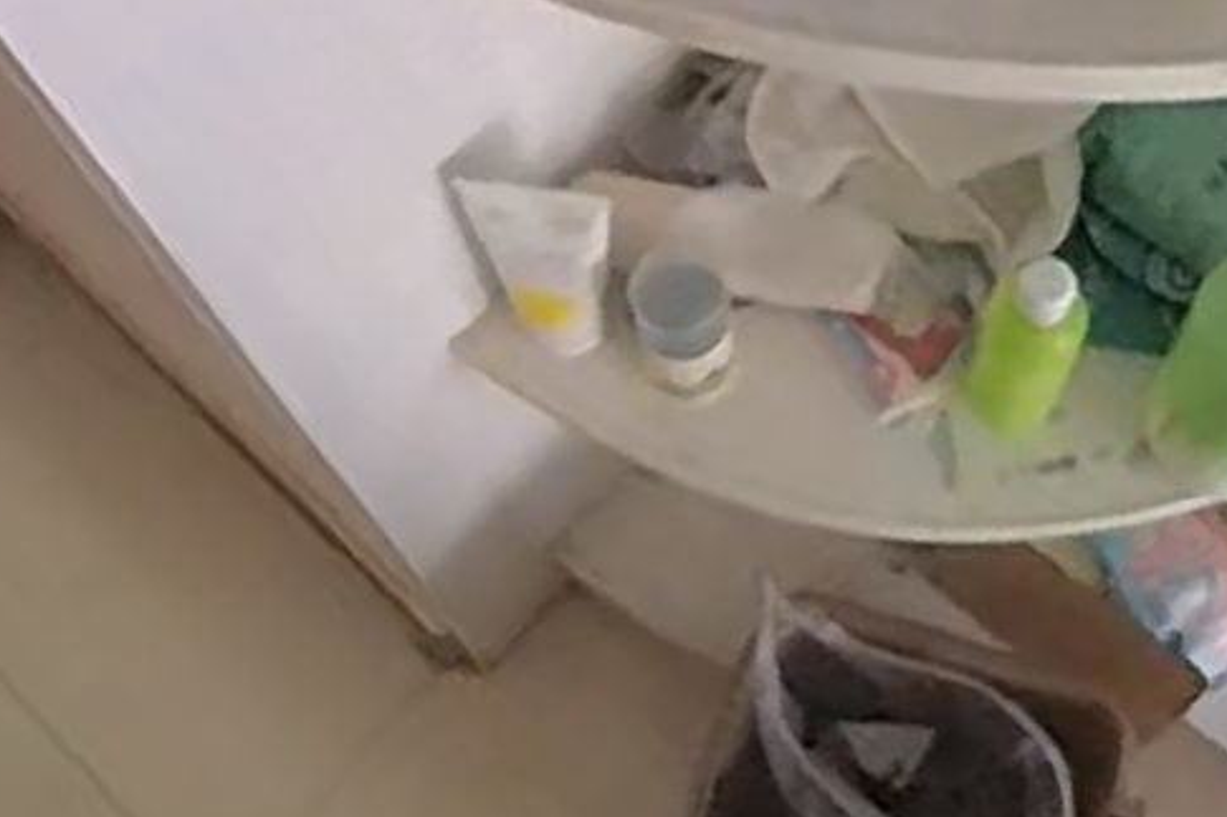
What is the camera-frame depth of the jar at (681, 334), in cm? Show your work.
Edges: (680, 258), (680, 395)
Physical size parallel to the image plane ≈ 7.0 cm
Apparent size = 395 - 258 = 137 px
Focal length ≈ 1790 px
Depth = focal length × physical size / apparent size = 1790 × 7.0 / 137 = 91.5 cm
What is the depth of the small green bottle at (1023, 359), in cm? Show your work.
Edges: (1064, 260), (985, 430)
Physical size parallel to the image plane ≈ 9.3 cm
Apparent size = √((1064 - 985)² + (430 - 260)²) = 187 px
Depth = focal length × physical size / apparent size = 1790 × 9.3 / 187 = 89.0 cm
